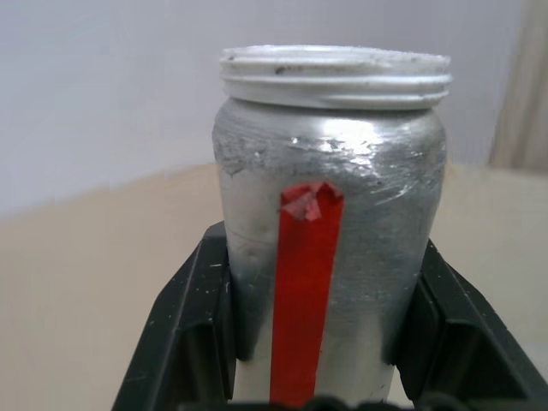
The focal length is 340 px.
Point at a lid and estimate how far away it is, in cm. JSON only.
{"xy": [301, 76], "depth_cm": 5.4}
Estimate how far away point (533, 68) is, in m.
0.82
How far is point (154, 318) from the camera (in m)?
0.06
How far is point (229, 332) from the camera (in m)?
0.07
